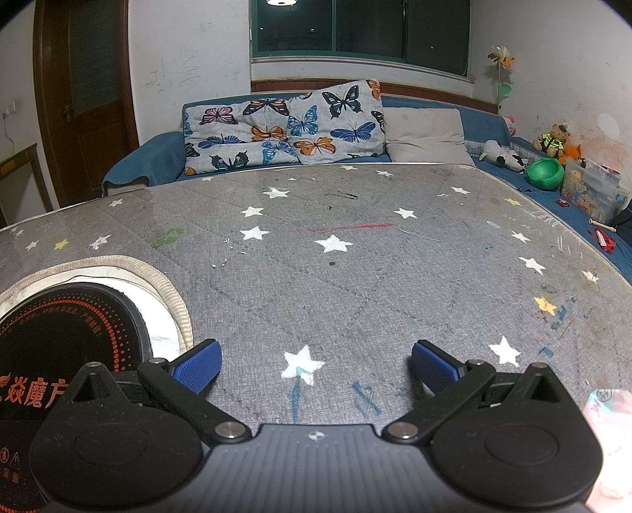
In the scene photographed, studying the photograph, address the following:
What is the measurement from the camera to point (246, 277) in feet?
0.764

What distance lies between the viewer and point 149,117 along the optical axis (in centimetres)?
142.1

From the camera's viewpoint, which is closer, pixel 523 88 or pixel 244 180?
pixel 244 180

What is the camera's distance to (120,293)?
0.191m

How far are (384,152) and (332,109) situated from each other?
390 mm

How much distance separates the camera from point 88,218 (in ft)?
1.125

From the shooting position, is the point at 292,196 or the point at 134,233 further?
the point at 292,196

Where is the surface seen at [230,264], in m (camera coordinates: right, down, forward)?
(-0.076, -0.007, 0.247)

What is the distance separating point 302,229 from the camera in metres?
0.294

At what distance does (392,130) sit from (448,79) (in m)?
1.196

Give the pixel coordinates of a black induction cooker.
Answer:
[59, 347]

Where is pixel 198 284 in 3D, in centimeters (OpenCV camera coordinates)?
(-9.6, 1.0, 22.2)

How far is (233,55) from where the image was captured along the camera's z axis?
4.329 ft

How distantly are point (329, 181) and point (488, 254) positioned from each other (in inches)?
9.37

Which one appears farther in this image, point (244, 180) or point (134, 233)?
point (244, 180)

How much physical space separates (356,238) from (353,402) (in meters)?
0.172

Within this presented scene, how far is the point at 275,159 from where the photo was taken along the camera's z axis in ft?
4.475

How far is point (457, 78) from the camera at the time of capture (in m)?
1.928
